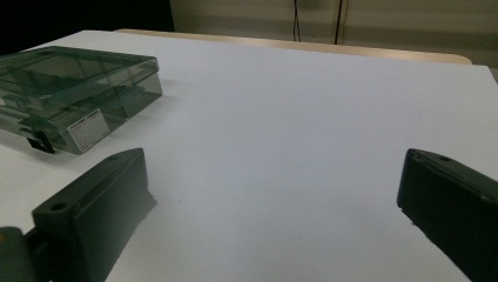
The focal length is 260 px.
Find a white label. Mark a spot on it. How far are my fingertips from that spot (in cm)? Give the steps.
Where the fingertips would meet: pixel (268, 155), depth ≈ 11.2 cm
White label: pixel (87, 134), depth ≈ 24.0 cm
Forward = object depth - fingertip depth = 24.0 - 11.2 = 12.8 cm
Right of the fingertips ≈ -16.1 cm
Down from the fingertips ≈ -1.2 cm
Straight-line distance = √(forward² + right² + down²) = √(12.8² + (-16.1)² + (-1.2)²) = 20.6 cm
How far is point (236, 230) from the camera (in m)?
0.167
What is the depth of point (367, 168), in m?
0.201
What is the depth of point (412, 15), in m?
1.249
